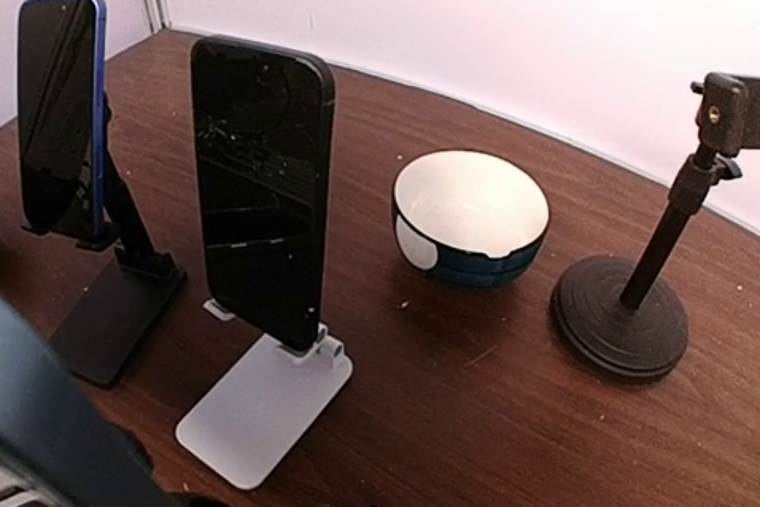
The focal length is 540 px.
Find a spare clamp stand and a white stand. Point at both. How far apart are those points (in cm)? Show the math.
Spare clamp stand: at (628, 299), depth ≈ 34.3 cm
White stand: at (263, 410), depth ≈ 33.2 cm
Offset across the image ≈ 26.4 cm
Depth offset = 34.3 - 33.2 = 1.1 cm
Total distance = √(offset across the image² + depth offset²) = √(26.4² + 1.1²) = 26.4 cm
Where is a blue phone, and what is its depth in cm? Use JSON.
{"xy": [61, 116], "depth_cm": 27.1}
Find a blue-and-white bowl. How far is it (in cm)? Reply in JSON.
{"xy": [469, 220], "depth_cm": 40.5}
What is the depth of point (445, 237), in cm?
40.4
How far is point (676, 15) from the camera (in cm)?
37.1
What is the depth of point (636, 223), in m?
0.433
